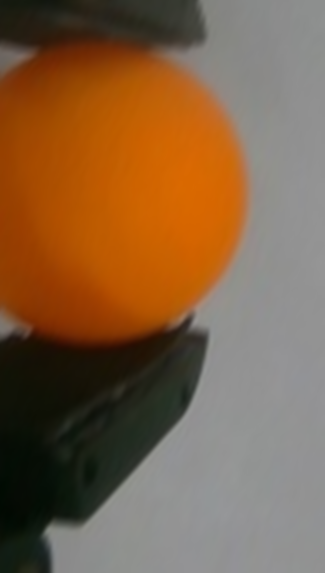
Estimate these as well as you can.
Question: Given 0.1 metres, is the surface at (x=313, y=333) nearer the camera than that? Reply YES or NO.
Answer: NO

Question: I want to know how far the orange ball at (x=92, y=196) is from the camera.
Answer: Roughly 0.077 metres

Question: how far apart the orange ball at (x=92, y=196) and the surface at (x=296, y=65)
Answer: Roughly 0.105 metres

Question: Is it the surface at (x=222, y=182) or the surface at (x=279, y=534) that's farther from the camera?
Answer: The surface at (x=279, y=534)

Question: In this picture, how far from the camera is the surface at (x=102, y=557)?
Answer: Roughly 0.185 metres

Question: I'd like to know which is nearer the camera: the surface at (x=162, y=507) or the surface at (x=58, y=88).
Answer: The surface at (x=58, y=88)

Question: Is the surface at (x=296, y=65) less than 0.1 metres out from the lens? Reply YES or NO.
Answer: NO

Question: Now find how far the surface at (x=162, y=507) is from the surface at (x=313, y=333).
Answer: Roughly 0.055 metres

